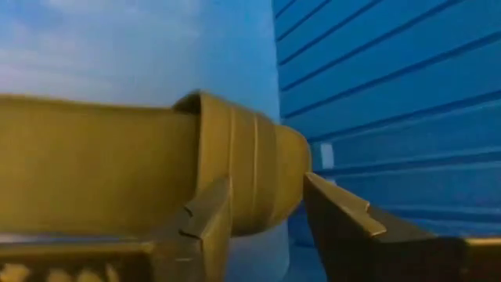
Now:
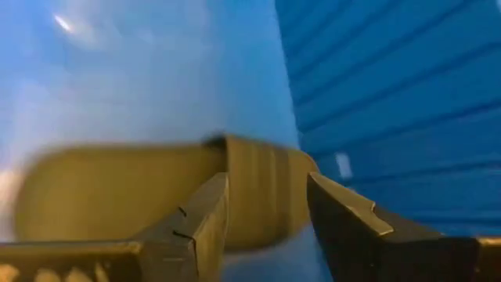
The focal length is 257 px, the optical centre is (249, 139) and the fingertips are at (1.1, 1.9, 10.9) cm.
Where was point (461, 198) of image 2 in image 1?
[453, 191]
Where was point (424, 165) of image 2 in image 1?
[417, 156]
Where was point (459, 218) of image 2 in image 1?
[449, 211]
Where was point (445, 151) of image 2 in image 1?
[441, 142]
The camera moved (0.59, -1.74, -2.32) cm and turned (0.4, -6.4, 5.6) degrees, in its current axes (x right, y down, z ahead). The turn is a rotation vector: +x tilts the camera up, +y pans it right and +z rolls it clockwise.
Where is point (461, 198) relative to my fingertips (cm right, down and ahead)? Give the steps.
In image 1: (453, 191)
Lens distortion: small
Corrected for the turn = (453, 191) rotated by (-0.4, 6.4, -5.6) degrees = (510, 175)
Shift in x = 510 - 461 = 49 px
Pixels from centre = 510 - 249 = 261 px
Depth = (focal length × move right - pixels from centre × move ahead) / shift = (257 × 0.59 - 261 × (-2.32)) / 49 = (151.63 - (-605.52)) / 49 = 757.15 / 49 = 15.5 cm
Right of the camera ≈ 13.0 cm
Down from the camera ≈ 3.6 cm
From the fingertips = (right, down, depth) - fingertips = (13.0, 3.6, 15.5) - (1.1, 1.9, 10.9) = (11.9, 1.7, 4.6) cm
Between the fingers? no
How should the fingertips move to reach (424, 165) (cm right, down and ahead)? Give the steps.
In image 1: (417, 156)
Lens distortion: small
Corrected for the turn = (417, 156) rotated by (-0.4, 6.4, -5.6) degrees = (462, 140)
Shift in x = 462 - 424 = 38 px
Pixels from centre = 462 - 249 = 213 px
Depth = (focal length × move right - pixels from centre × move ahead) / shift = (257 × 0.59 - 213 × (-2.32)) / 38 = (151.63 - (-494.16)) / 38 = 645.79 / 38 = 17.0 cm
Right of the camera = (x - centre x) × depth / focal length = (424 - 249) × 17.0 / 257 = 11.6 cm
Down from the camera = (y - centre y) × depth / focal length = (165 - 139) × 17.0 / 257 = 1.7 cm
From the fingertips = (right, down, depth) - fingertips = (11.6, 1.7, 17.0) - (1.1, 1.9, 10.9) = (10.5, -0.2, 6.1) cm
Between the fingers? no
